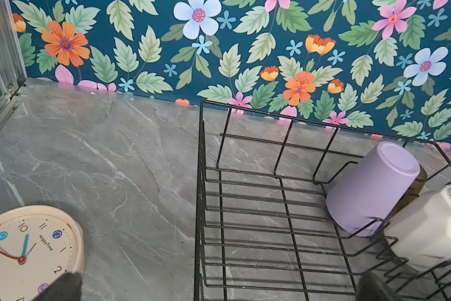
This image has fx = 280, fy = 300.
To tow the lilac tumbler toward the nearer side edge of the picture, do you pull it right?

yes

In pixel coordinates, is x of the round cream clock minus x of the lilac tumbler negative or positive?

negative

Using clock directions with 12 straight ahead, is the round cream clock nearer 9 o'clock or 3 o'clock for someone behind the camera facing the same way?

9 o'clock

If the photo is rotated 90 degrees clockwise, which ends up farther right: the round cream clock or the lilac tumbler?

the lilac tumbler

